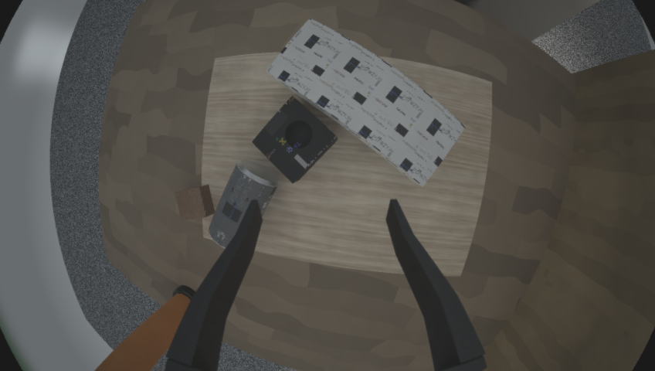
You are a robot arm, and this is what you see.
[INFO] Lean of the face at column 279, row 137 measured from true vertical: 90 deg
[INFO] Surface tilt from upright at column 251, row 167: 0 deg
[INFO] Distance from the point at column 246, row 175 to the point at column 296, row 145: 3.1 inches
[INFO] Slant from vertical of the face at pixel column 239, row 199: 82 deg
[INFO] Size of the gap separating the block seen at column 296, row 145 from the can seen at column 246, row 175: 0.5 inches
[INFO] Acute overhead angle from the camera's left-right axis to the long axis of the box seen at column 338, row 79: 37 deg
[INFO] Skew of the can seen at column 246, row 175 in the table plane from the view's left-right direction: 58 deg
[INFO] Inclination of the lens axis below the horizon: 79 deg
